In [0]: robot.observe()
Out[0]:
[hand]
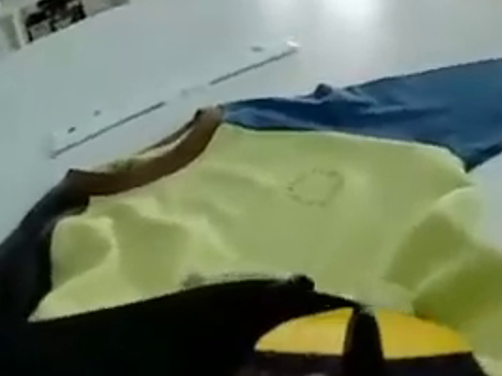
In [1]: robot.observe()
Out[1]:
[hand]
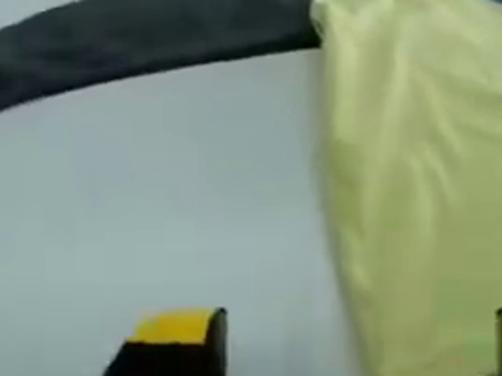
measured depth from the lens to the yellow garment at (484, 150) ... 8.5 inches
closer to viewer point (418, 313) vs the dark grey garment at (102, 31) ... point (418, 313)
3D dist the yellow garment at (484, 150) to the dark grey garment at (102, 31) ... 10.9 inches
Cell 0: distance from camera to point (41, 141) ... 15.1 inches
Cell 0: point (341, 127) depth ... 11.7 inches
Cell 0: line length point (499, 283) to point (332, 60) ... 12.5 inches
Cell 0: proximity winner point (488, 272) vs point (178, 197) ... point (488, 272)
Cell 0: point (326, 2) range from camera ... 22.4 inches
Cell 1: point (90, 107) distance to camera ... 8.5 inches
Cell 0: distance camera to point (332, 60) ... 15.6 inches
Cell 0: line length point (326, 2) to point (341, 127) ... 14.6 inches
